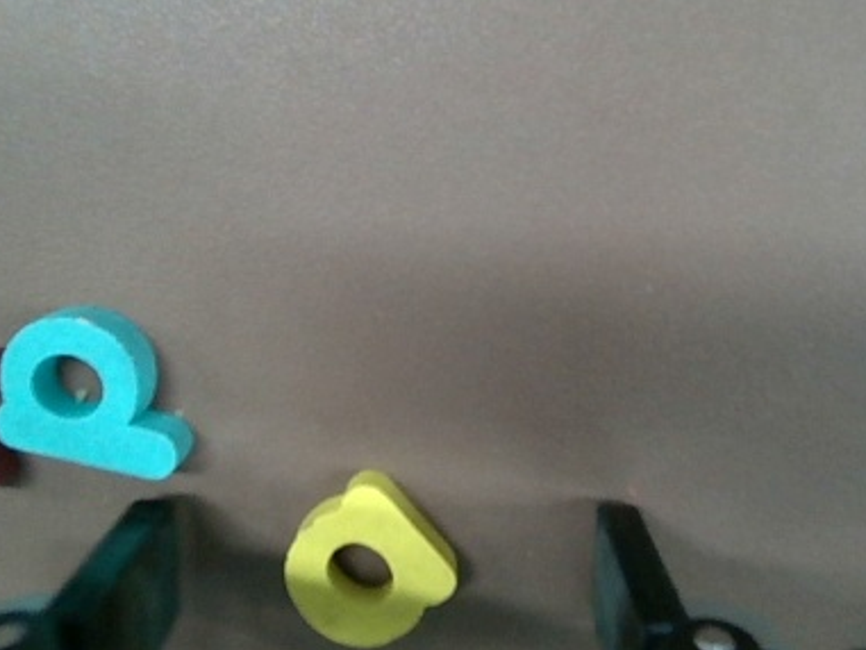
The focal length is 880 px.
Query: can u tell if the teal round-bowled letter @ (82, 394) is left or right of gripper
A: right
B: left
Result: B
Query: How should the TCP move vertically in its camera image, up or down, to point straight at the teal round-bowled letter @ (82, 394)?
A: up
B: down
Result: A
